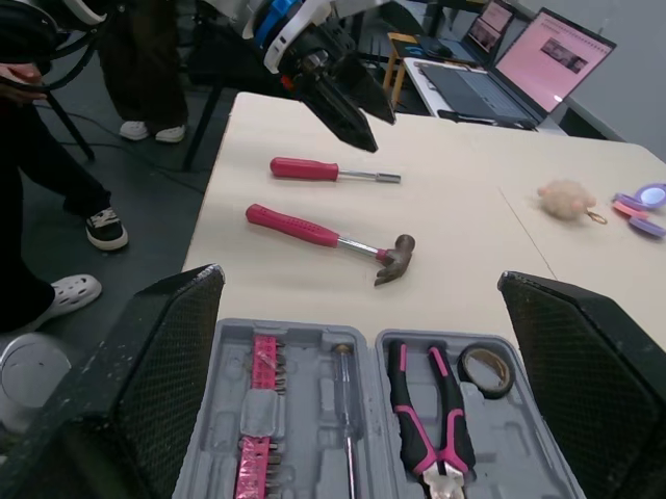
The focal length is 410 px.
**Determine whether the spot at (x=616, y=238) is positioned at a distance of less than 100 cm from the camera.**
yes

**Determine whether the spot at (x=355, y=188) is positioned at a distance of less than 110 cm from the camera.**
yes

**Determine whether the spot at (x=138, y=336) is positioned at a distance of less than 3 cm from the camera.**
no

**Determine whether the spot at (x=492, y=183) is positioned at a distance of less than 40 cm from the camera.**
no

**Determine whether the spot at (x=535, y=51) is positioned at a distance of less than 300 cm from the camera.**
yes

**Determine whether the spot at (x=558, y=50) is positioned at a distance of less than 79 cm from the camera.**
no

